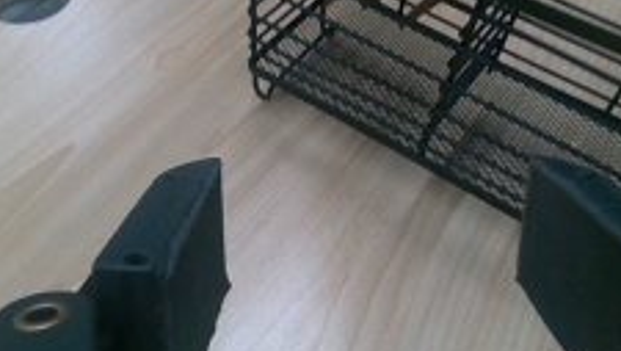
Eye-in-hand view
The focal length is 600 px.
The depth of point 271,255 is 264 millimetres.
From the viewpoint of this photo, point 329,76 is 322 millimetres away.
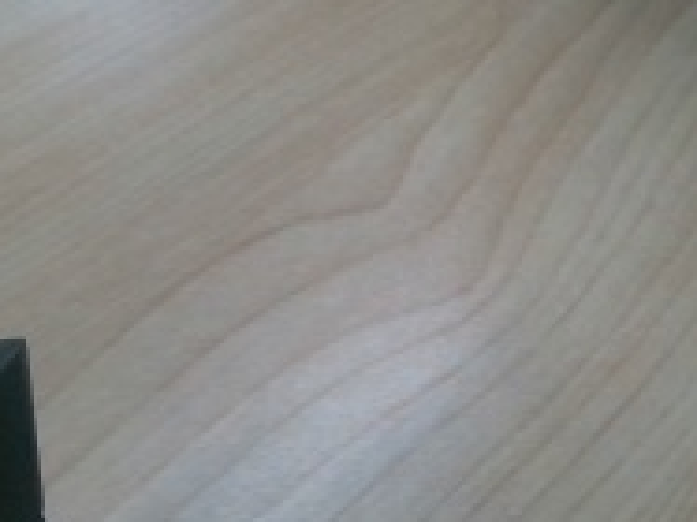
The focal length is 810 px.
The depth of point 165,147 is 168 millimetres.
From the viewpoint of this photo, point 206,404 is 137 millimetres away.
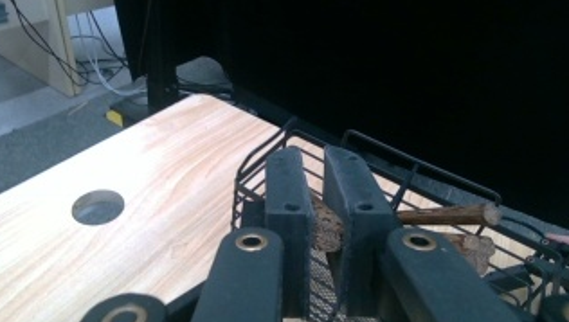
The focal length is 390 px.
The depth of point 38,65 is 1579 millimetres.
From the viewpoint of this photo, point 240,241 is 71 millimetres away.
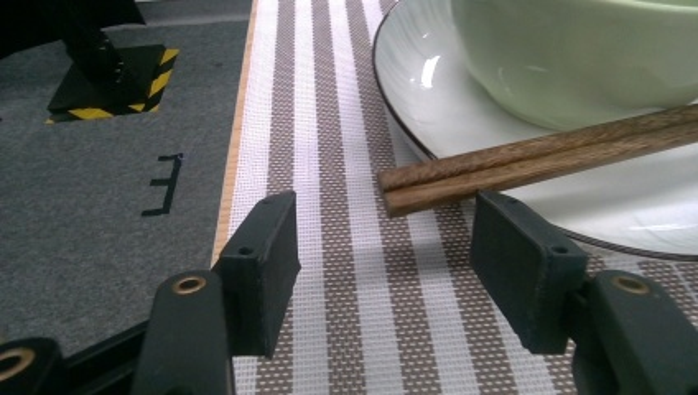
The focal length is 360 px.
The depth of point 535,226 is 77 millimetres.
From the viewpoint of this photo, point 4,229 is 860 millimetres away.
